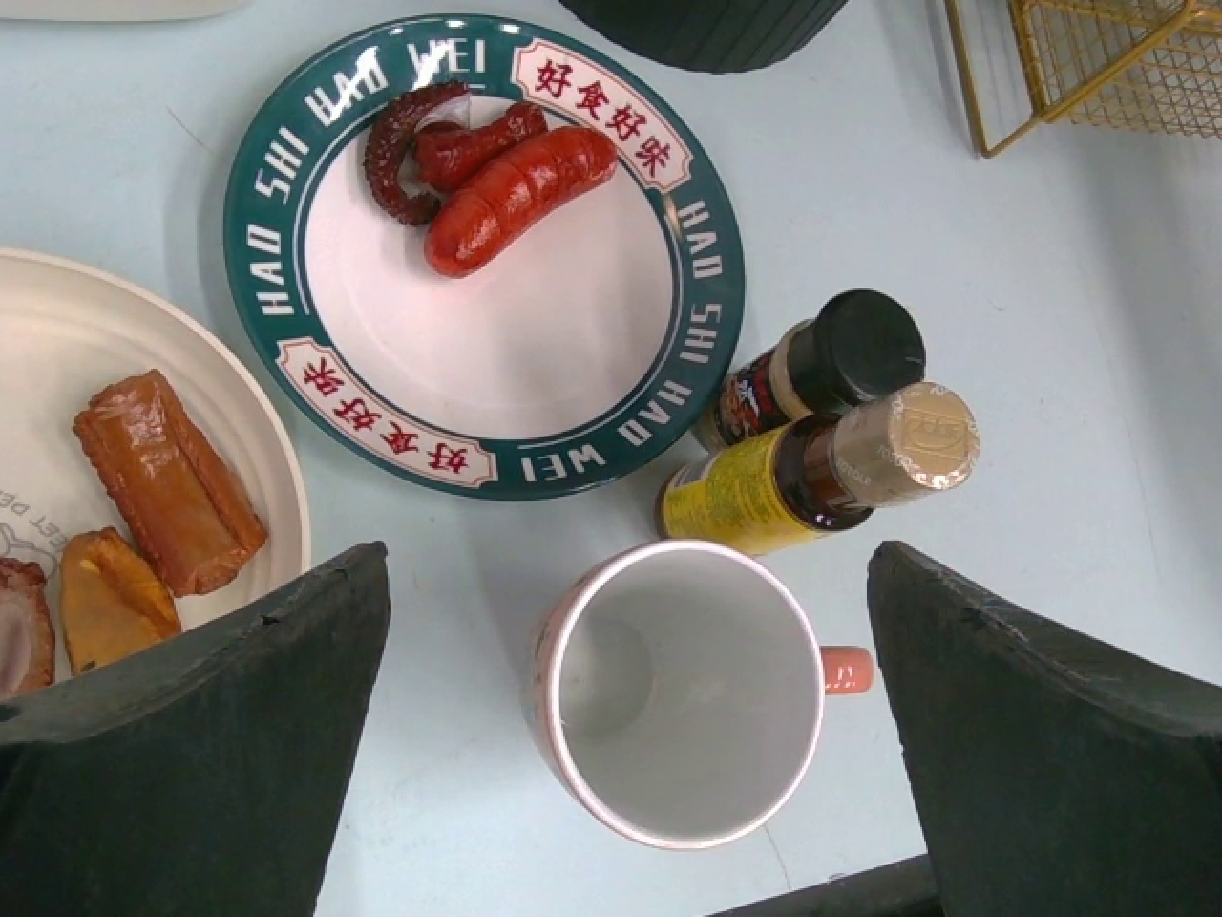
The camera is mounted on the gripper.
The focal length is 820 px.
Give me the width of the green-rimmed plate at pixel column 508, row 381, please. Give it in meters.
0.198
